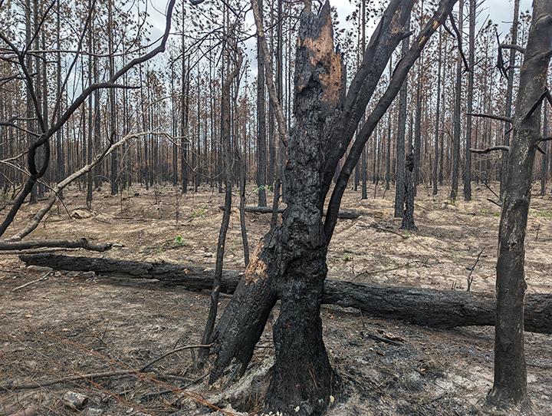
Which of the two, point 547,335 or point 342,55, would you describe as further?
point 547,335

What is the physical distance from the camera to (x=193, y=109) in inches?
1072

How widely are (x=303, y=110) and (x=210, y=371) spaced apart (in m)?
2.10

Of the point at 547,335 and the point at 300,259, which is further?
the point at 547,335

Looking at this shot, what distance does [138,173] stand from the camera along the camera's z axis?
105 ft

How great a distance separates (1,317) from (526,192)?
5.48m

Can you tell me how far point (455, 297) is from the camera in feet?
13.1

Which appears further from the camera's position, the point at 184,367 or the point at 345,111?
the point at 184,367

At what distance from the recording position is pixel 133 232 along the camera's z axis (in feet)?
32.2

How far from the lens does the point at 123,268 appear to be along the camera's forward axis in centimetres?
575

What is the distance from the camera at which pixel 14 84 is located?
54.4 ft

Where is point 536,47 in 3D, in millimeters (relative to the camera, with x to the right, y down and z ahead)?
(1737, -1067, 2303)

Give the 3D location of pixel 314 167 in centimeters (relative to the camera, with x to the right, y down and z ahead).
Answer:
(26, -27, 231)

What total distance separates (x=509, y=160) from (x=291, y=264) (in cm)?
169

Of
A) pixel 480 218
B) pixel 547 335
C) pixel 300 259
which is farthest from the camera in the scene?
pixel 480 218

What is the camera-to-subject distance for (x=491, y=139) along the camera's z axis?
32531 mm

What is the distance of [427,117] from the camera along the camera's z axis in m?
28.0

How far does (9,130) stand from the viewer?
14383mm

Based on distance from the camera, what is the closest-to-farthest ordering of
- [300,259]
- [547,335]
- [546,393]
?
1. [300,259]
2. [546,393]
3. [547,335]

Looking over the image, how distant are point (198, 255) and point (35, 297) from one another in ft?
10.2

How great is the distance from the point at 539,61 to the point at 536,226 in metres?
10.1

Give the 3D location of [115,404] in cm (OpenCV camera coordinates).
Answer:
(-117, 143, 251)

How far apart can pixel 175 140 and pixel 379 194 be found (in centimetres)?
1816
